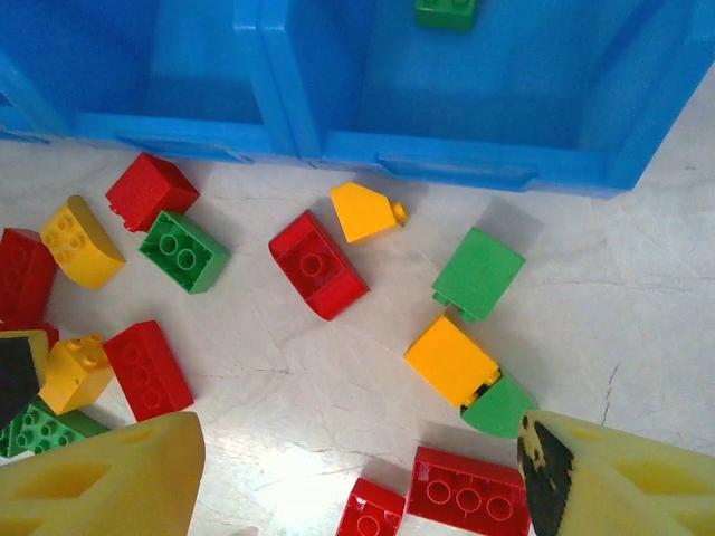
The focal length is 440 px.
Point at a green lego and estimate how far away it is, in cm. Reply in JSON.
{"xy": [190, 256], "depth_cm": 28.1}
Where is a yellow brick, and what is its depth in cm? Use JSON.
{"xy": [85, 251], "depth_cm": 29.6}
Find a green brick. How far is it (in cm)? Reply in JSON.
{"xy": [497, 410], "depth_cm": 22.2}
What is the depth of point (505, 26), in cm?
24.6
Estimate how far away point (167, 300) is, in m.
0.30
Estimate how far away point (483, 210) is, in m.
0.25
